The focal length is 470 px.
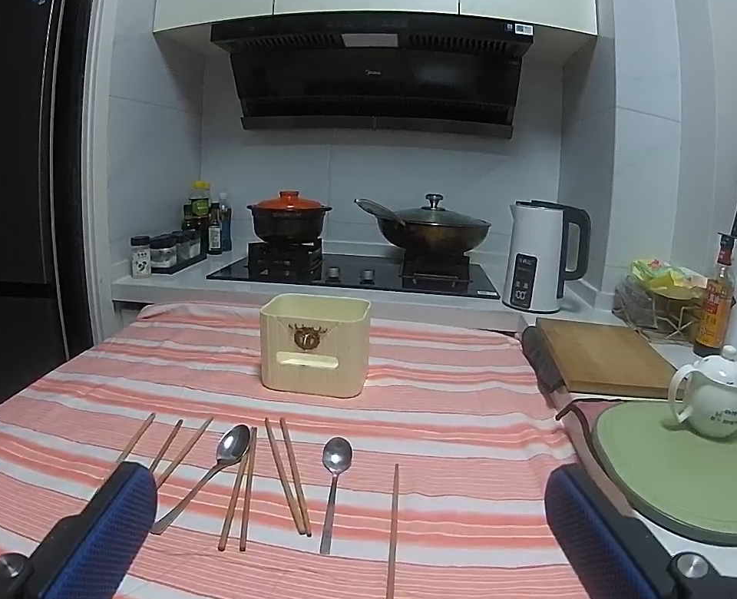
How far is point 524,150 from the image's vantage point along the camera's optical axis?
1483 millimetres

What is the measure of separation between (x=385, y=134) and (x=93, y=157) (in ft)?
3.054

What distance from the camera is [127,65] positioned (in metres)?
1.060

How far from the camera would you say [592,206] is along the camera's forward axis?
116.2 cm

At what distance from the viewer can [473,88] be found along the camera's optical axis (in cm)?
129.6

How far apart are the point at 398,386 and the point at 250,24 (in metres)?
1.054

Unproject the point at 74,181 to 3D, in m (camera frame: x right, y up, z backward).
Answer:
(-0.730, 0.306, -0.992)

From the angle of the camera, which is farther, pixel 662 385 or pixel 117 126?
pixel 117 126

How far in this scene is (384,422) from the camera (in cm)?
64.7

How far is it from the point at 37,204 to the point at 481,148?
4.533 ft

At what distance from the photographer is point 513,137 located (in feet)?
4.842

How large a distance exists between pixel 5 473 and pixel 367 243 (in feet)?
4.416

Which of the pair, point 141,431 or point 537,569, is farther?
point 141,431

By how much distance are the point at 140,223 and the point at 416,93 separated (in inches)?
35.48

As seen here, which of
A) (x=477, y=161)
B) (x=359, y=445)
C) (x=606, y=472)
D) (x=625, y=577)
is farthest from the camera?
(x=477, y=161)

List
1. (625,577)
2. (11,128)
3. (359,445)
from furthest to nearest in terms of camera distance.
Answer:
(11,128)
(359,445)
(625,577)

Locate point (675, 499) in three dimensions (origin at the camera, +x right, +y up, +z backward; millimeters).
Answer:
(299, -187, -355)

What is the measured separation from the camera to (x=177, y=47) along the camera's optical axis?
4.273 feet

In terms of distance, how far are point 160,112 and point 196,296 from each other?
0.641m

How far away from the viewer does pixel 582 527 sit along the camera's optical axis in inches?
3.51

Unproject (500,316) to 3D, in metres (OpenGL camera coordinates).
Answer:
(0.298, -0.037, -1.033)

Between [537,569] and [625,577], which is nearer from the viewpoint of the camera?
[625,577]

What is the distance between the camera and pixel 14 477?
421mm
